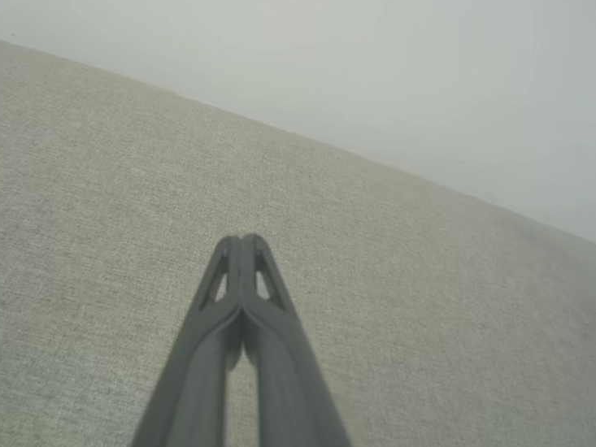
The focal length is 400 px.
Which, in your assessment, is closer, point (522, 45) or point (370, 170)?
point (370, 170)

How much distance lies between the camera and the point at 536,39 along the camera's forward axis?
0.591 metres

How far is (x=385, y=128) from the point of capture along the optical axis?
66.3cm

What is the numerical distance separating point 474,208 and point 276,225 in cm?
28.9

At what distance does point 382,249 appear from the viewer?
1.099 feet

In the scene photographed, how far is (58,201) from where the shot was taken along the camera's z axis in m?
0.239

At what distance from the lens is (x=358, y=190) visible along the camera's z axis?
16.05 inches

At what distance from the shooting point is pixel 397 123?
25.94 inches

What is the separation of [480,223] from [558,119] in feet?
1.142

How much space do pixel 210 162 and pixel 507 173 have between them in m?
0.584

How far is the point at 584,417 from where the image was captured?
0.926 ft

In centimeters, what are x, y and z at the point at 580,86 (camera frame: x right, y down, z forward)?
(43.4, -21.2, 63.6)

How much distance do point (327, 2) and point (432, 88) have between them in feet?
0.681

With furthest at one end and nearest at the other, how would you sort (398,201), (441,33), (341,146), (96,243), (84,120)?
(341,146)
(441,33)
(398,201)
(84,120)
(96,243)

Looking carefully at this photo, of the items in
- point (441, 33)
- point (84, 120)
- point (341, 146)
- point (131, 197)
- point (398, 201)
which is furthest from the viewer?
point (341, 146)

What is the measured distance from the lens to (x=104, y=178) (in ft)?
0.887

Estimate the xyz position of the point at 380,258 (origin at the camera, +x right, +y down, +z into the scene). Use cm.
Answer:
(6.5, 2.8, 32.5)

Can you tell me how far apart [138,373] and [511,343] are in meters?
0.265

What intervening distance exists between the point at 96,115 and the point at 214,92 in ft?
1.002

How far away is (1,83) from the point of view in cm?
32.1

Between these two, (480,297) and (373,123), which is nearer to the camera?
(480,297)

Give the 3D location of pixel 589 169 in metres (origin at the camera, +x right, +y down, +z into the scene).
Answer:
(0.504, -0.095, 0.724)

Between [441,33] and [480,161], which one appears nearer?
[441,33]
